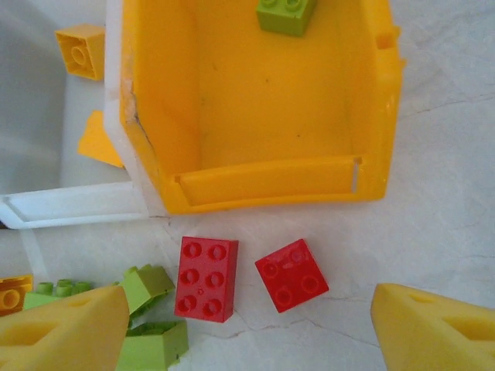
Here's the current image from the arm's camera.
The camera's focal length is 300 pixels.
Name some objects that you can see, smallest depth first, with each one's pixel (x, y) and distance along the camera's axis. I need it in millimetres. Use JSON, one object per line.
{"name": "red toy brick", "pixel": [291, 275], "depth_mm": 169}
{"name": "green toy brick", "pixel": [148, 346], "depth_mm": 171}
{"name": "green toy brick", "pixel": [144, 287], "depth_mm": 177}
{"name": "red toy brick", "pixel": [206, 282], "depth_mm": 179}
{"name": "yellow toy brick", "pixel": [95, 144], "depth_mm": 198}
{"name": "yellow plastic bin", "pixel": [220, 110], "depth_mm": 212}
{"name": "yellow toy brick", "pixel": [82, 46], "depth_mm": 226}
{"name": "white plastic bin", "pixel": [45, 110], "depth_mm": 231}

